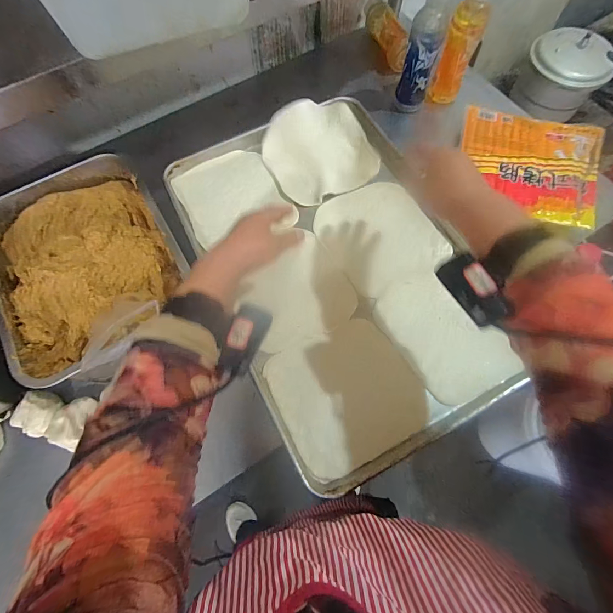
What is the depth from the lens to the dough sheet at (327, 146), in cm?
59.1
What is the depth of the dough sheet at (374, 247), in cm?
55.3
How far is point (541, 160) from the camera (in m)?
0.665
